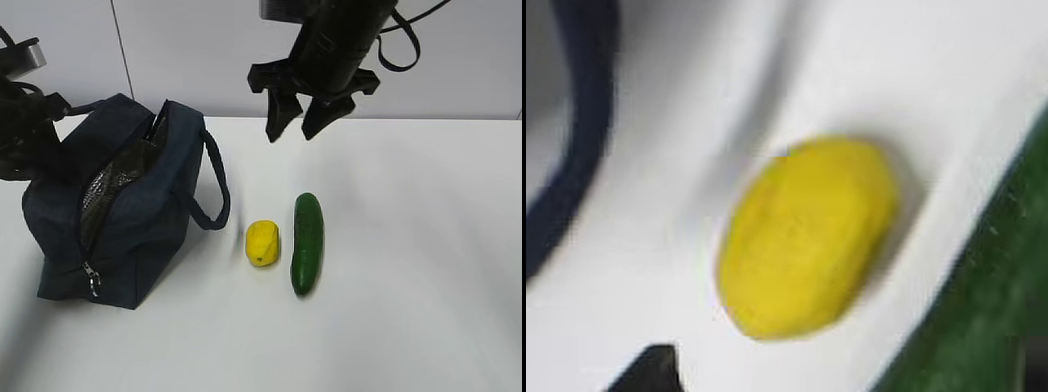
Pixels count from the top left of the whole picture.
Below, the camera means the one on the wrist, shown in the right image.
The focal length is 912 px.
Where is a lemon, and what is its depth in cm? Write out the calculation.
Pixel: (806, 238)
Edge pixels: (749, 335), (860, 138)
Apparent span = sqrt((860 - 749)**2 + (335 - 138)**2) = 226 px
Actual span ~ 6.8 cm
Depth = focal length * actual span / apparent span = 912 * 6.8 / 226 = 27.4 cm
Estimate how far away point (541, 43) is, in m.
0.313
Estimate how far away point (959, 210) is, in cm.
29.1
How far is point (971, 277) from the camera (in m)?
0.262
